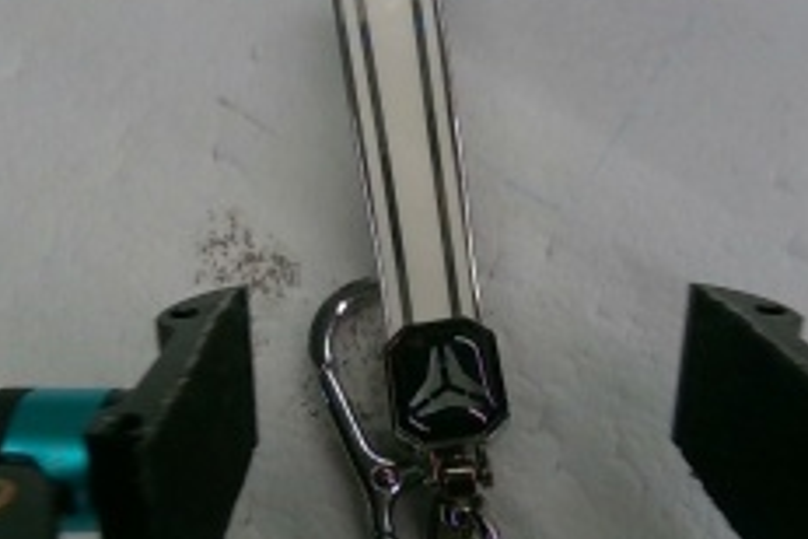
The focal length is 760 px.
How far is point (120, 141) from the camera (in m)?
0.139
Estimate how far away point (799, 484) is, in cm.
7.2
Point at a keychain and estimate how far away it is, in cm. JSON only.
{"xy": [442, 358], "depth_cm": 10.6}
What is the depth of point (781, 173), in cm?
12.3
